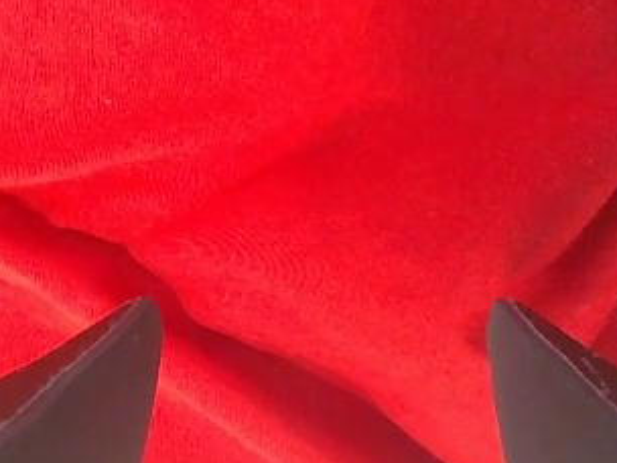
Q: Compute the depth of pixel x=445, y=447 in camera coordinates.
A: 20.1 centimeters.
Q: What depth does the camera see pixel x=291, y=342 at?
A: 21.9 centimeters.
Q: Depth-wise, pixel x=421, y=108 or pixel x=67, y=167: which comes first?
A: Pixel x=421, y=108.
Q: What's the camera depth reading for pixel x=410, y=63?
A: 17.3 centimeters.
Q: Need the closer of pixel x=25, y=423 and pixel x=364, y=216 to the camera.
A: Pixel x=25, y=423.
